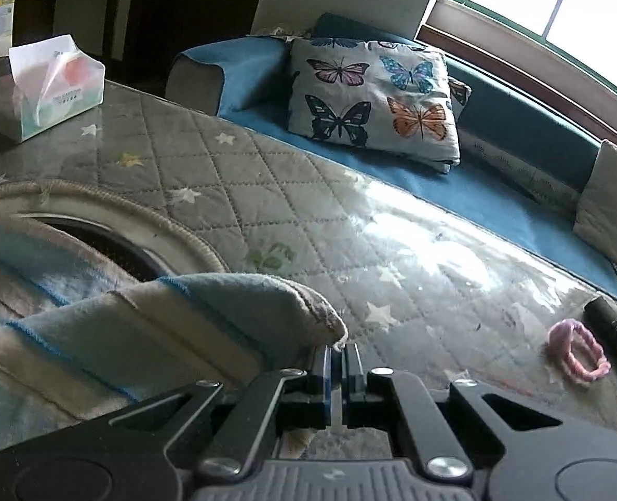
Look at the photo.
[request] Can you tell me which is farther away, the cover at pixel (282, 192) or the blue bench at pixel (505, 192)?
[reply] It would be the blue bench.
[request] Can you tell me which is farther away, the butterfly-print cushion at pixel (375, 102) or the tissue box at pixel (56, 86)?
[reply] It would be the butterfly-print cushion.
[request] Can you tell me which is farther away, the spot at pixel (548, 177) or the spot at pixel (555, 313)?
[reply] It would be the spot at pixel (548, 177).
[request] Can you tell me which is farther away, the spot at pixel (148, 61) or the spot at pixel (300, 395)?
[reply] It would be the spot at pixel (148, 61).
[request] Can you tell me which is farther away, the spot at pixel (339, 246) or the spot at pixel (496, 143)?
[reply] It would be the spot at pixel (496, 143).
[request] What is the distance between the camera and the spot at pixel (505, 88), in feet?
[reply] Roughly 4.6 ft from the viewpoint.
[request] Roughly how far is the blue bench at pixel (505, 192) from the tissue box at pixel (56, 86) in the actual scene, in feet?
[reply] Estimated: 5.0 ft.
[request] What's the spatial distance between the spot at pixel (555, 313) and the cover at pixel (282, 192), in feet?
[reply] 0.9 ft or so.
